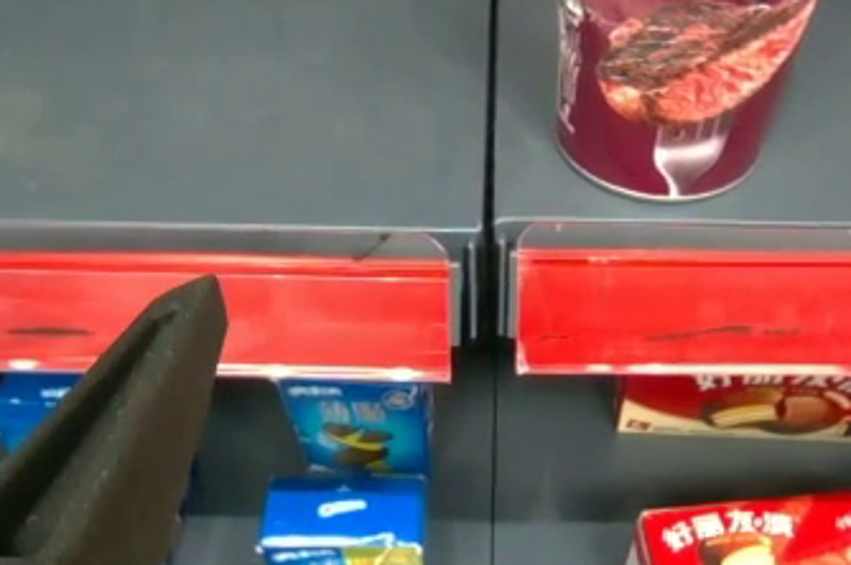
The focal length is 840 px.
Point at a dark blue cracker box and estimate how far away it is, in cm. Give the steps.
Location: (360, 421)
Endpoints: (293, 425), (428, 429)
Size in pixels = √((428 - 293)² + (429 - 425)²) = 135 px
Actual size ≈ 9.7 cm
Depth = focal length · actual size / size in pixels = 840 · 9.7 / 135 = 60.4 cm
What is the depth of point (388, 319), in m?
0.256
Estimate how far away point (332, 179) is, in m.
0.270
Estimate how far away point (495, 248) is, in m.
0.259
